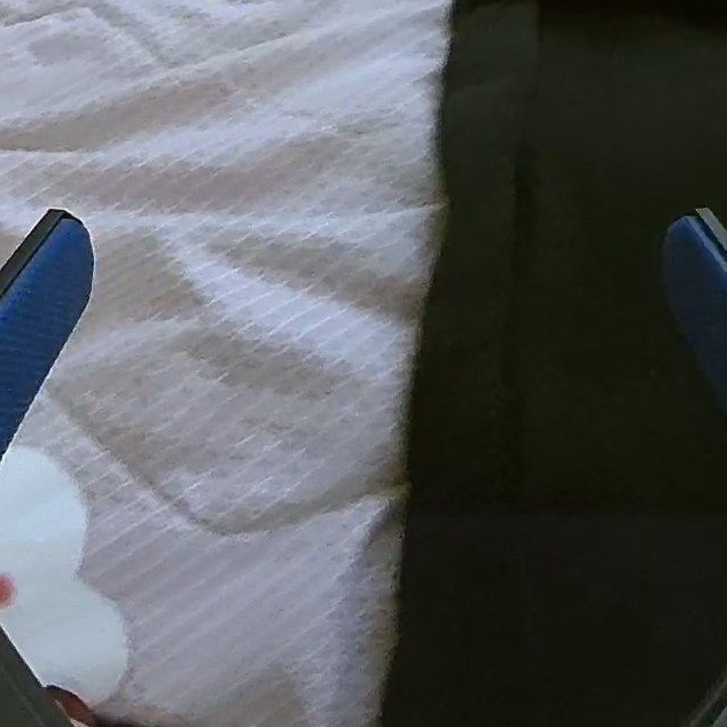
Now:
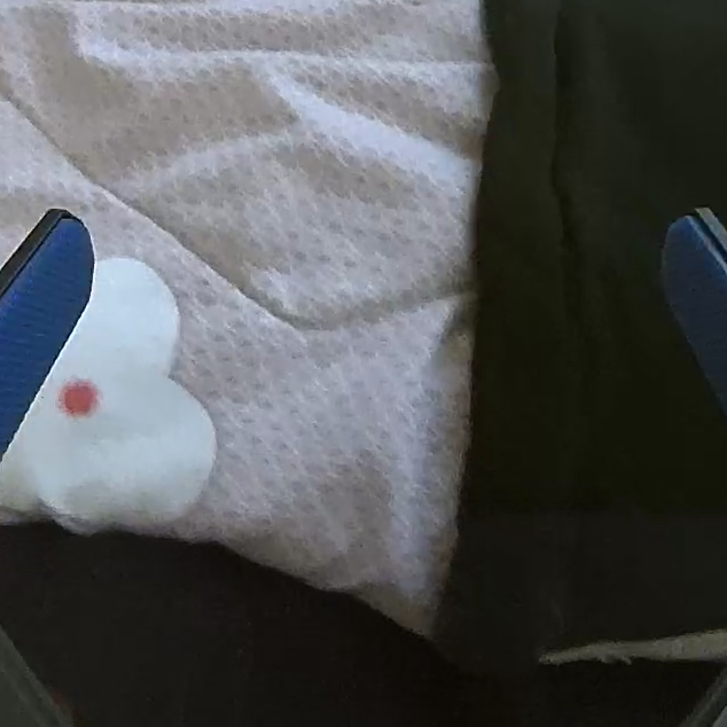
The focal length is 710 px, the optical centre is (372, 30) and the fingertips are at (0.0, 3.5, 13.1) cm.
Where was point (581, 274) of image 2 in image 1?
[527, 451]
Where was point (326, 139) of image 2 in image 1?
[237, 325]
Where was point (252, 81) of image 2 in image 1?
[160, 255]
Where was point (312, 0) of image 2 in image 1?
[239, 138]
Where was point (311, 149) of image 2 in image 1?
[221, 337]
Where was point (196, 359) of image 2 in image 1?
[104, 560]
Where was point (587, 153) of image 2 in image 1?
[543, 318]
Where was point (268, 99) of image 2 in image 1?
[177, 277]
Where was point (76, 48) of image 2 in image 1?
out of view
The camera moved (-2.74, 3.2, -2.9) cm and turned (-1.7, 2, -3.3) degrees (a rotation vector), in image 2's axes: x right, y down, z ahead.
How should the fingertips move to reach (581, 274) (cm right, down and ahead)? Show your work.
Same point in image 1: (527, 451)
Lens distortion: too large to triangulate
Depth ≈ 15.7 cm
Right of the camera ≈ 5.0 cm
Down from the camera ≈ 5.8 cm
From the fingertips = (right, down, depth) − fingertips = (5.0, 5.8, 15.7) − (0.0, 3.5, 13.1) = (5.0, 2.3, 2.6) cm
Would closing now pinch that exact spot? no
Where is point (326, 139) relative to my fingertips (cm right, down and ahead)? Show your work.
Same point in image 1: (237, 325)
Lens distortion: too large to triangulate
Depth ≈ 17.8 cm
Right of the camera = (x − centre x) × depth / focal length = (326 − 372) × 17.8 / 710 = -1.2 cm
Down from the camera = (y − centre y) × depth / focal length = (139 − 30) × 17.8 / 710 = 2.7 cm
From the fingertips = (right, down, depth) − fingertips = (-1.2, 2.7, 17.8) − (0.0, 3.5, 13.1) = (-1.2, -0.8, 4.7) cm
Would closing now pinch that exact spot? no
